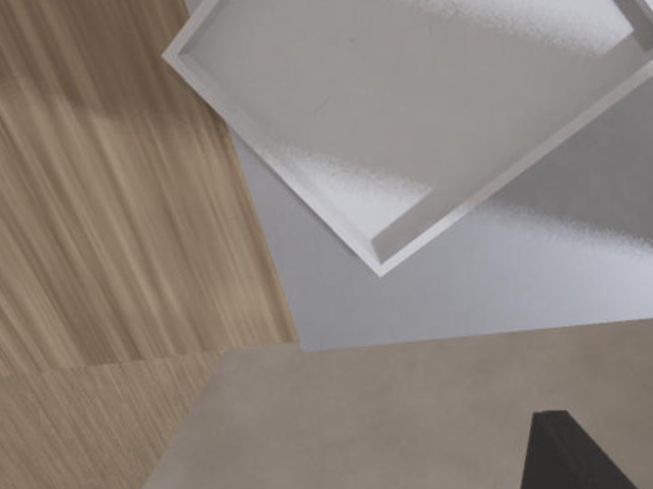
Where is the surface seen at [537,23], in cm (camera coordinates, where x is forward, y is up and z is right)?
(18.5, 7.6, 7.2)

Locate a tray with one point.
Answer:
[418,75]

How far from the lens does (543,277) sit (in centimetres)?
22.8

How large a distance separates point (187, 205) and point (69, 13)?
0.091m

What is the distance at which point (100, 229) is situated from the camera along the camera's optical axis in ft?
0.867

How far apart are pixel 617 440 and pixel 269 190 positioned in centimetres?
37.8

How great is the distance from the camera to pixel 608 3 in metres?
0.178

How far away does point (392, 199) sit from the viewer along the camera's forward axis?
22.3 centimetres

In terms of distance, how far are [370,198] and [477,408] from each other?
359 mm

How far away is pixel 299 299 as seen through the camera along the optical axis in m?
0.258

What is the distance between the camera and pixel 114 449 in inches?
60.90

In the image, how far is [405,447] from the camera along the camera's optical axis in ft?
1.609

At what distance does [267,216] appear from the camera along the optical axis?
9.52 inches

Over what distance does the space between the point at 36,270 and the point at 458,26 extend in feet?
0.789

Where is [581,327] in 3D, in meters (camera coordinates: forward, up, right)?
(0.576, -0.090, 0.276)
